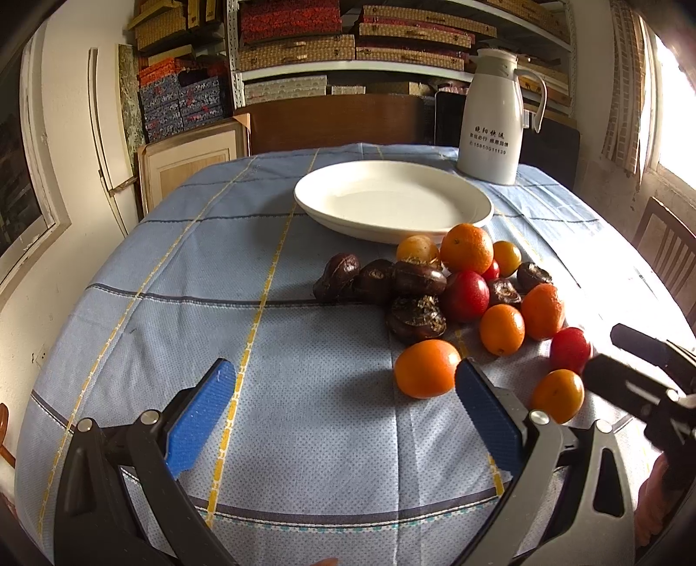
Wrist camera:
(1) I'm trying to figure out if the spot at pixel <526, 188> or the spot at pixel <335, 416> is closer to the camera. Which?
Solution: The spot at pixel <335, 416>.
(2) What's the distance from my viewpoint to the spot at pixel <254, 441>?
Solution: ~132 millimetres.
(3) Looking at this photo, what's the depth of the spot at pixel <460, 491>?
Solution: ~102 millimetres.
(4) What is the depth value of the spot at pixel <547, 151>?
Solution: ~976 millimetres.
